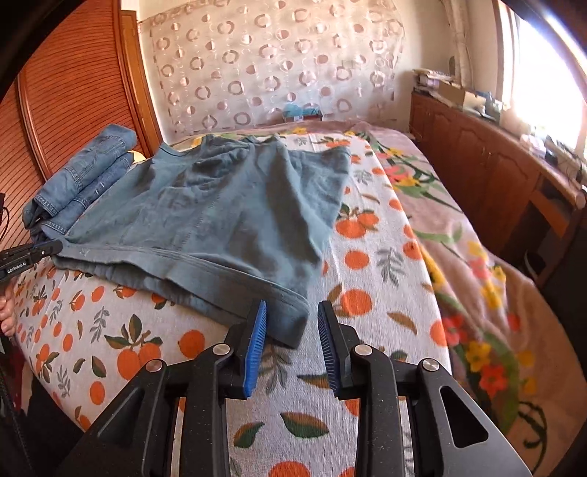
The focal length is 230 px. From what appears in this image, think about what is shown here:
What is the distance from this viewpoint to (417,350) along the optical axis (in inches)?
4.75

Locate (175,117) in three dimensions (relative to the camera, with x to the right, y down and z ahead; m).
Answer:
(-1.130, -1.300, 1.764)

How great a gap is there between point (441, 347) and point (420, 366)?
0.250 ft

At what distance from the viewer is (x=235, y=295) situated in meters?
0.15

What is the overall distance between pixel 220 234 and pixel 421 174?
91.9 cm

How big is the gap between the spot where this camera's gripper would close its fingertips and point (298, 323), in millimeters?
12

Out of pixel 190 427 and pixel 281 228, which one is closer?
pixel 190 427

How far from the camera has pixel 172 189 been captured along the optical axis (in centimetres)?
27.1

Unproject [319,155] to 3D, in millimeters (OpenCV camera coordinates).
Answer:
(40, -133, 300)

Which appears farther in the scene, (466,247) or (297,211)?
(466,247)

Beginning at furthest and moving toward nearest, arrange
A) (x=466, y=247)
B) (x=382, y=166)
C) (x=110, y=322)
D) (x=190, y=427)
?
(x=382, y=166), (x=466, y=247), (x=110, y=322), (x=190, y=427)

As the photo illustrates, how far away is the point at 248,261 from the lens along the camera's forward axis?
0.17m

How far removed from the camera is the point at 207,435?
0.137 ft

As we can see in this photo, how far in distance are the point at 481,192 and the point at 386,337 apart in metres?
1.36

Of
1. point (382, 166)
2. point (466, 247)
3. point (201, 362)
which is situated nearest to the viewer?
point (201, 362)

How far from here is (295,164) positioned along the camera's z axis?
0.27 m

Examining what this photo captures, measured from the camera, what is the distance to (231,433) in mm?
99

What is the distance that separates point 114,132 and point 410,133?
7.094 ft

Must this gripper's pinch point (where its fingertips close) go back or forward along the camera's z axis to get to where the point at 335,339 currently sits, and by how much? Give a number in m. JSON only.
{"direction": "back", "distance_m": 0.043}

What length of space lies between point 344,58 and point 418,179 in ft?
4.68

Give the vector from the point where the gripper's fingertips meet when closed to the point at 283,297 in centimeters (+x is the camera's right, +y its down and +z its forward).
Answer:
(-0.6, -0.7, 1.4)

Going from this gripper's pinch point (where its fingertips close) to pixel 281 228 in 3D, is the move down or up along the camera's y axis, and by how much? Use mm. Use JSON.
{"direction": "up", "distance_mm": 56}

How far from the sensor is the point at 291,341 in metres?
0.14

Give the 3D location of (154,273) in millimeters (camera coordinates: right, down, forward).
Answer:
(-119, 20, 174)

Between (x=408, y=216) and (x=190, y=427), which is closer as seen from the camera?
(x=190, y=427)

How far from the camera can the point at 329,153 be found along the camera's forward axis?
300 millimetres

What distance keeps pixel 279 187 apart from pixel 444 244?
537 millimetres
